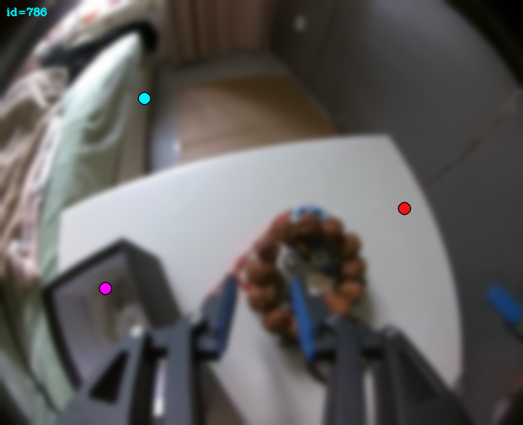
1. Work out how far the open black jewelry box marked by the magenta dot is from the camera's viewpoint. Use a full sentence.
The open black jewelry box marked by the magenta dot sits 12.0 centimeters from the camera.
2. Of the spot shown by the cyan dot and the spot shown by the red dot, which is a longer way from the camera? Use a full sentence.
Out of the spot shown by the cyan dot and the spot shown by the red dot, the one further from the camera is the spot shown by the cyan dot.
